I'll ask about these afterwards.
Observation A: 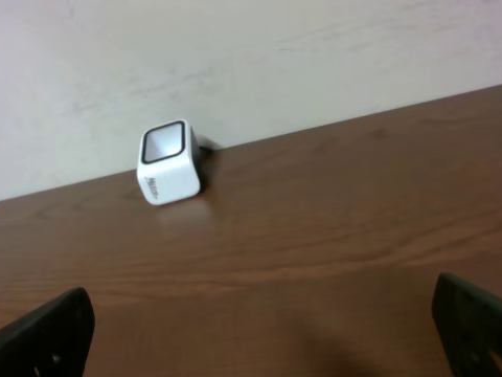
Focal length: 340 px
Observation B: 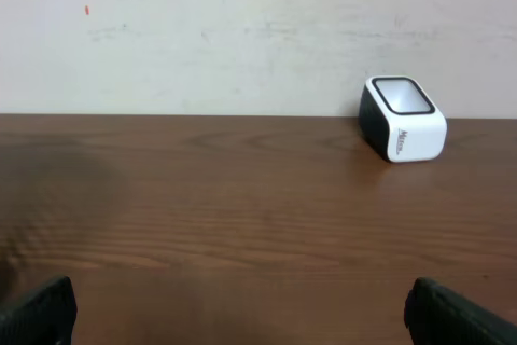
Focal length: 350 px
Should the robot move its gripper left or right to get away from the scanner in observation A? Right.
